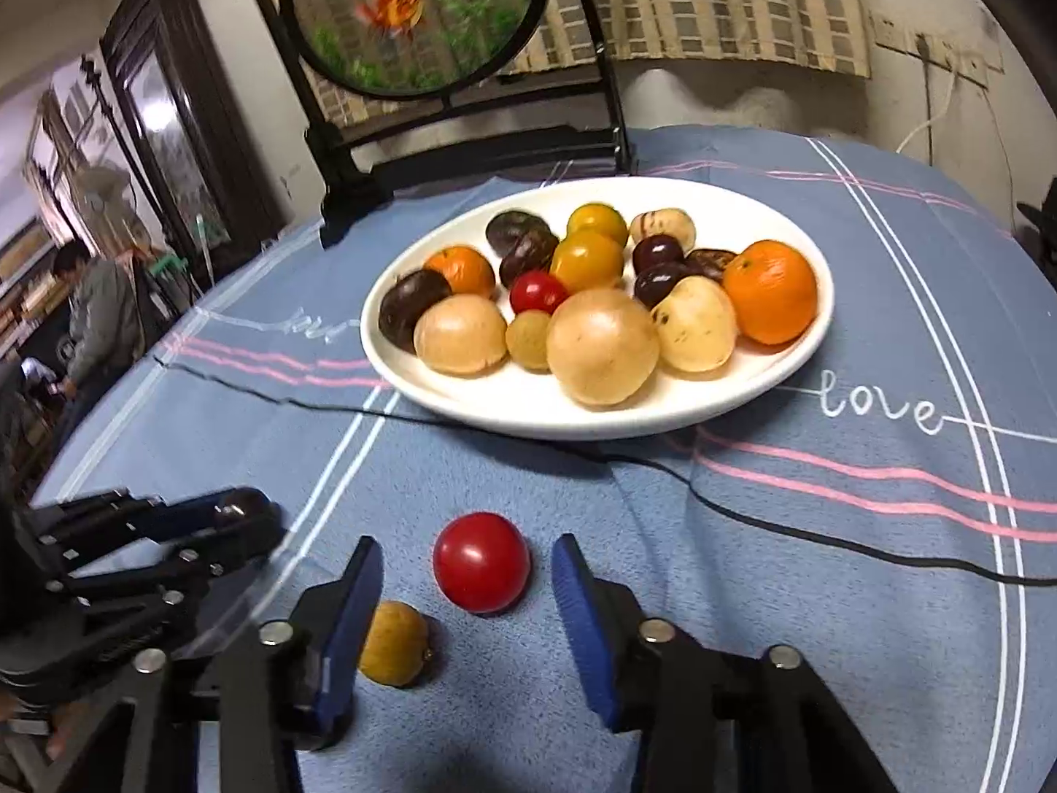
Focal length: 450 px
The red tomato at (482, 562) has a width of 3.4 cm.
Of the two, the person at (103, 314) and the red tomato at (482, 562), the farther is the person.
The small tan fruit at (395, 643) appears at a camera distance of 12.4 cm.
